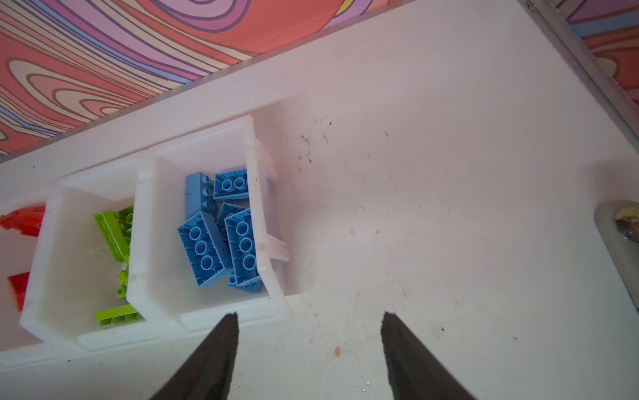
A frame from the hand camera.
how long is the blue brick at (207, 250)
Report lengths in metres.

Roughly 0.07 m

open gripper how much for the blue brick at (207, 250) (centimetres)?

Roughly 4 cm

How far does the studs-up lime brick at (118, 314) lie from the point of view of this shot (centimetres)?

Roughly 24 cm

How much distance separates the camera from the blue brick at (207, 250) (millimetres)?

Roughly 222 mm

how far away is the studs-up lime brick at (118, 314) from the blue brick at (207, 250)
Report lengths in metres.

Roughly 0.13 m

